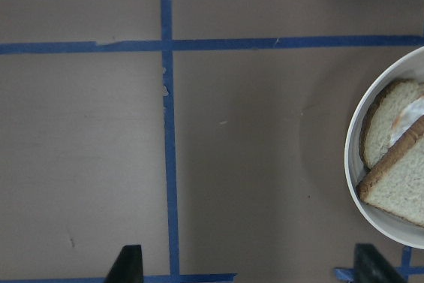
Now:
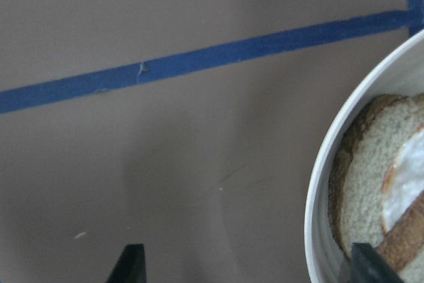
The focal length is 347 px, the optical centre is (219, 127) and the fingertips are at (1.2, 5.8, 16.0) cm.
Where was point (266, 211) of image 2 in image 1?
[323, 133]
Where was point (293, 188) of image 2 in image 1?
[340, 122]
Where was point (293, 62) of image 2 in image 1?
[355, 53]
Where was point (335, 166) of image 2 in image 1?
[368, 111]
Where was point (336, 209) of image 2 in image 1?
[364, 134]
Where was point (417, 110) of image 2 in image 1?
[418, 88]
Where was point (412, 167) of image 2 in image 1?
[410, 117]
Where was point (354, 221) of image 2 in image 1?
[373, 142]
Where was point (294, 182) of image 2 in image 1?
[342, 119]
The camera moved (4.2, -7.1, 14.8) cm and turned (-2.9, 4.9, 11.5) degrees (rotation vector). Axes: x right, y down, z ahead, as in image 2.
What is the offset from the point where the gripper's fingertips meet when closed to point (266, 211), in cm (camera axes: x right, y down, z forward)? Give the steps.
Match in image 1: (323, 133)
Lens distortion: small
With the camera's turn undone = (323, 133) rotated by (2.9, -4.9, -11.5) degrees = (289, 98)
Disparity in y = 98 - 211 = -113 px
Pixels from centre = 98 - 127 = -29 px
Depth = (focal length * move down - pixels from centre * move ahead) / disparity = (347 * (-7.1) - (-29) * 14.8) / (-113) = (-2463.7 - (-429.2)) / (-113) = -2034.5 / (-113) = 18.0 cm
Right of the camera = (x - centre x) * depth / focal length = (266 - 219) * 18.0 / 347 = 2.4 cm
Down from the camera = (y - centre y) * depth / focal length = (211 - 127) * 18.0 / 347 = 4.4 cm
Offset = (right, down, depth) - fingertips = (2.4, 4.4, 18.0) - (1.2, 5.8, 16.0) = (1.2, -1.4, 2.0) cm
Is that point where the fingertips would close? no
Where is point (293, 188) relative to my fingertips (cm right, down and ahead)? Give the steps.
Match in image 1: (340, 122)
Lens distortion: small
With the camera's turn undone = (340, 122) rotated by (2.9, -4.9, -11.5) degrees = (303, 84)
Disparity in y = 84 - 188 = -104 px
Pixels from centre = 84 - 127 = -43 px
Depth = (focal length * move down - pixels from centre * move ahead) / disparity = (347 * (-7.1) - (-43) * 14.8) / (-104) = (-2463.7 - (-636.4)) / (-104) = -1827.3 / (-104) = 17.6 cm
Right of the camera = (x - centre x) * depth / focal length = (293 - 219) * 17.6 / 347 = 3.8 cm
Down from the camera = (y - centre y) * depth / focal length = (188 - 127) * 17.6 / 347 = 3.1 cm
Offset = (right, down, depth) - fingertips = (3.8, 3.1, 17.6) - (1.2, 5.8, 16.0) = (2.6, -2.7, 1.6) cm
Is that point where the fingertips would close? no
